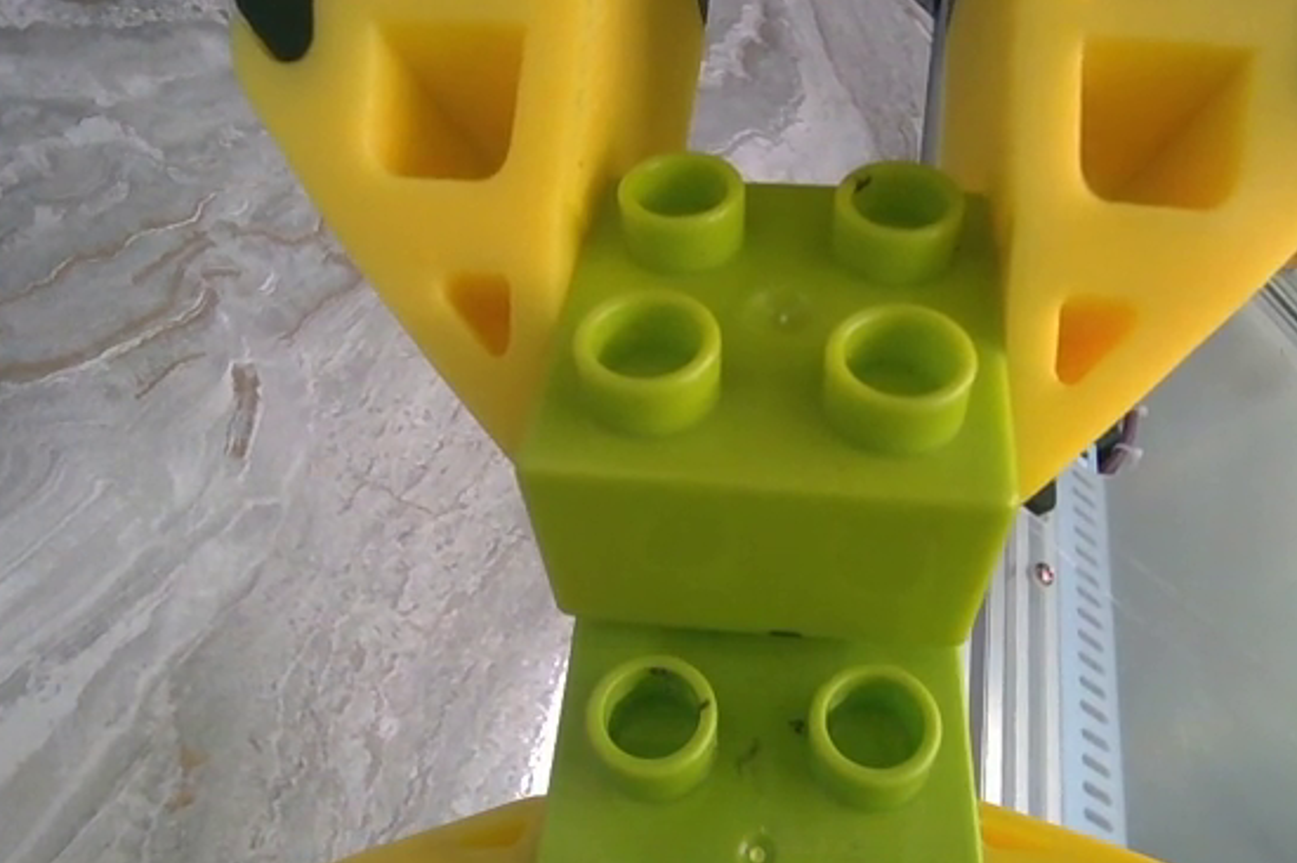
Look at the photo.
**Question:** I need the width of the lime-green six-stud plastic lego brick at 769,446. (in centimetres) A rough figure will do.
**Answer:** 3 centimetres.

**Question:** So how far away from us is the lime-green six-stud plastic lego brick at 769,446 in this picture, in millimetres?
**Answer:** 59 millimetres.

